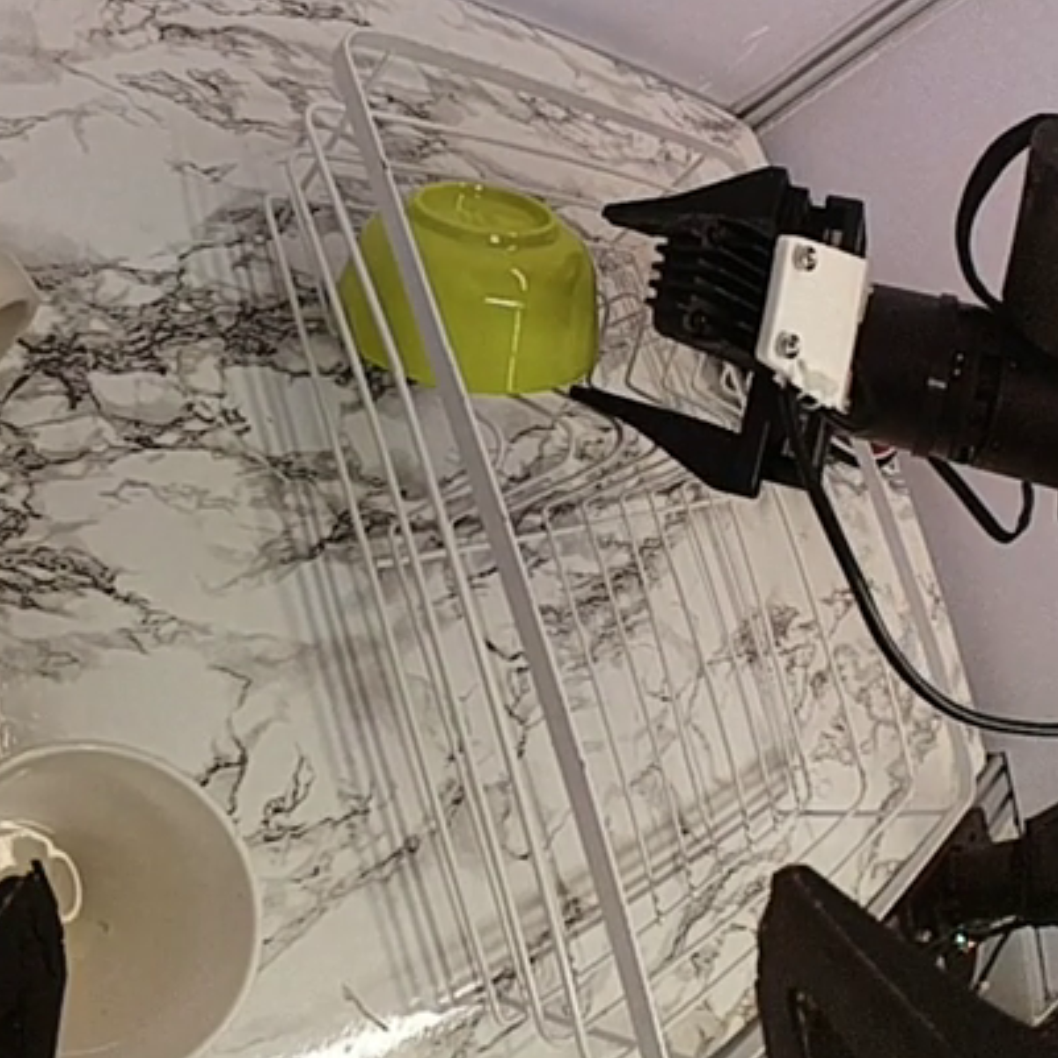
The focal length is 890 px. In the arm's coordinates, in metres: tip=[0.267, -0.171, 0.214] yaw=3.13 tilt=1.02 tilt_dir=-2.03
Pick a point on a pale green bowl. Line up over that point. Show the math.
Pale green bowl: pixel (507, 273)
Going straight down, the gripper lands at: (31, 874)
Offset right in the picture ≈ 0.120 m
Offset up in the picture ≈ 0.211 m
Picture right, in the arm's axes = (cos(yaw), sin(yaw)) = (cos(3.13), sin(3.13)) = (-1.000, 0.012)
Picture up, in the arm's axes = (-sin(yaw), cos(yaw)) = (-0.012, -1.000)
Move = offset right * picture right + offset up * picture up = 0.120 * (-1.000, 0.012) + 0.211 * (-0.012, -1.000) = (-0.123, -0.210) m
New position = tip + move = (0.267, -0.171) + (-0.123, -0.210) = (0.144, -0.381) m
Distance to move = sqrt((-0.123)^2 + (-0.210)^2) = 0.243 m
Lined up before the move (within 0.02 m)? 0.243 >= 0.02, so no
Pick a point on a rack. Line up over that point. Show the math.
Rack: pixel (608, 642)
Going straight down, the gripper lands at: (31, 874)
Offset right in the picture ≈ 0.271 m
Offset up in the picture ≈ 0.117 m
Picture right, in the arm's axes = (cos(yaw), sin(yaw)) = (cos(3.13), sin(3.13)) = (-1.000, 0.012)
Picture up, in the arm's axes = (-sin(yaw), cos(yaw)) = (-0.012, -1.000)
Move = offset right * picture right + offset up * picture up = 0.271 * (-1.000, 0.012) + 0.117 * (-0.012, -1.000) = (-0.272, -0.114) m
New position = tip + move = (0.267, -0.171) + (-0.272, -0.114) = (-0.005, -0.285) m
Distance to move = sqrt((-0.272)^2 + (-0.114)^2) = 0.295 m
Lined up before the move (within 0.02 m)? 0.295 >= 0.02, so no
